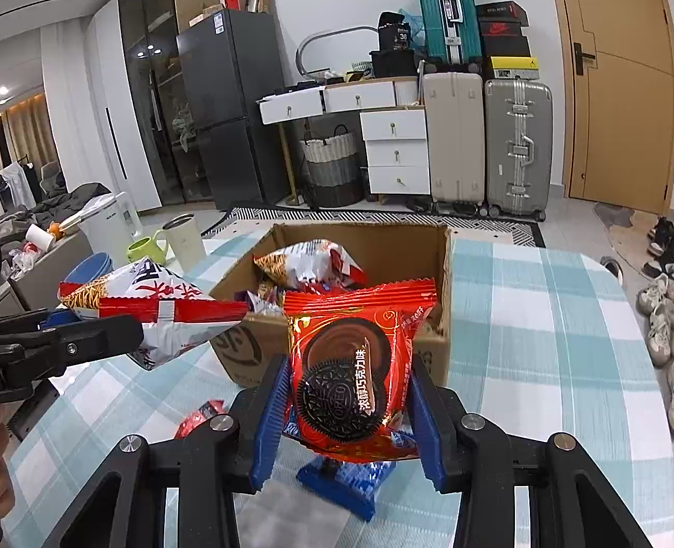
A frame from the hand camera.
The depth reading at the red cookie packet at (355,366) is 0.11 m.
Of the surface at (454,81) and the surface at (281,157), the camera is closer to the surface at (454,81).
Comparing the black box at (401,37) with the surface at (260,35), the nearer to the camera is the black box at (401,37).
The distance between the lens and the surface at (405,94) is 1.62 m.
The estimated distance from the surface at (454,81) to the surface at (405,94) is 0.31 m.
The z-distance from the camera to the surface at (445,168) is 1.73 m.
